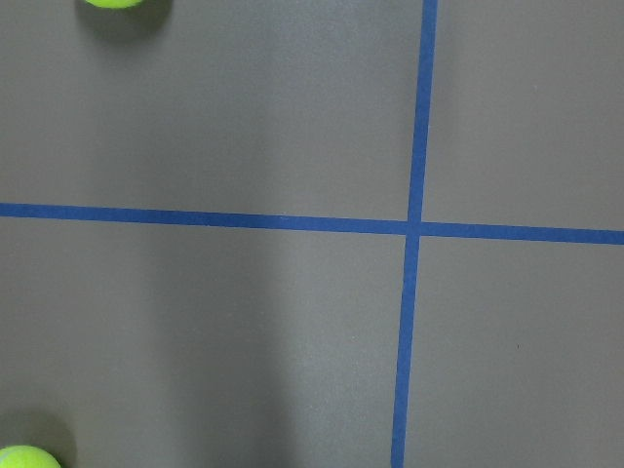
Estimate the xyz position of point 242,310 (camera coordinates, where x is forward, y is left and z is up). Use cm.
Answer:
(33.6, 5.2, -5.9)

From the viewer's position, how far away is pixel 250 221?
0.330 metres

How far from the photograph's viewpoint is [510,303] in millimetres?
332

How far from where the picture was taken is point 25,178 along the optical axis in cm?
32.8

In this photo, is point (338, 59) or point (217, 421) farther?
point (217, 421)

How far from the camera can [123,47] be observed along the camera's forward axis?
0.318 m

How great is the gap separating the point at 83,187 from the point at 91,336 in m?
0.112

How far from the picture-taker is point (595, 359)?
337 millimetres

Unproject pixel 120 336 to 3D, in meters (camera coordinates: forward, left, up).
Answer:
(0.339, 0.145, -0.079)

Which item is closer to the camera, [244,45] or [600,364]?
[244,45]

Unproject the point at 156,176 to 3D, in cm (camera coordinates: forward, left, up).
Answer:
(32.7, 11.3, 4.0)

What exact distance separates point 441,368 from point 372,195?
0.140m

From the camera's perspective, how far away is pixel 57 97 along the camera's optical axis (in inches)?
12.68

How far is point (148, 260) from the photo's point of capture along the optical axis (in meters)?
0.333

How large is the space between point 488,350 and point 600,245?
0.365 ft

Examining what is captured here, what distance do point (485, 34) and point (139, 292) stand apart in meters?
0.310

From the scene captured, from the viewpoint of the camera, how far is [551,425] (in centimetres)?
34.2

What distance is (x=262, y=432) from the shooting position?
0.346 meters

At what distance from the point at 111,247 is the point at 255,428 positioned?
17.5cm

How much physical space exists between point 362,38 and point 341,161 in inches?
3.40
